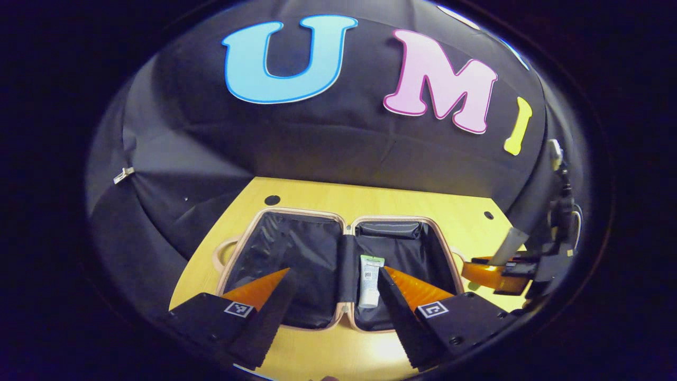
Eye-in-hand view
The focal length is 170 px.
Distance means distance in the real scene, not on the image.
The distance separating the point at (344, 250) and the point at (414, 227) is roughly 20.9 cm.
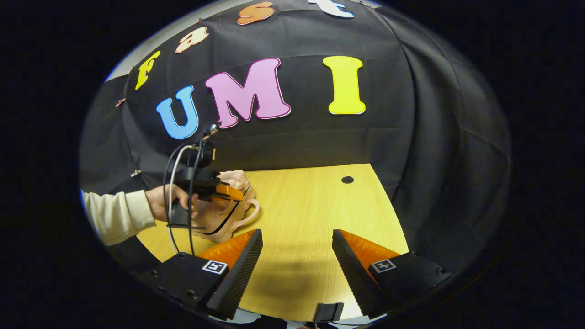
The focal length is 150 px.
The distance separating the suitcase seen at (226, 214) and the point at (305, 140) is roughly 48.8 cm.
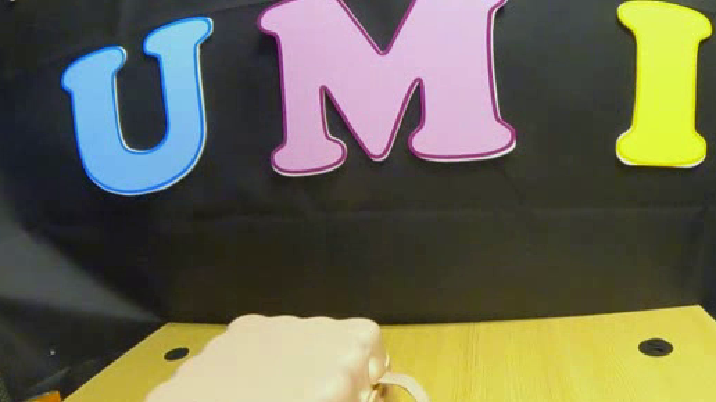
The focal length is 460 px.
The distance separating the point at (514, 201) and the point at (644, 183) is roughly 21.3 cm.
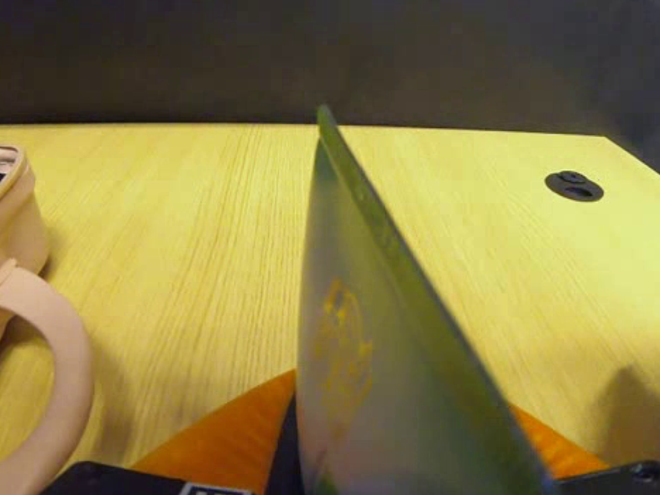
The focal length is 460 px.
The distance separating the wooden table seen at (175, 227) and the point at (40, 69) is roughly 25.4 cm.
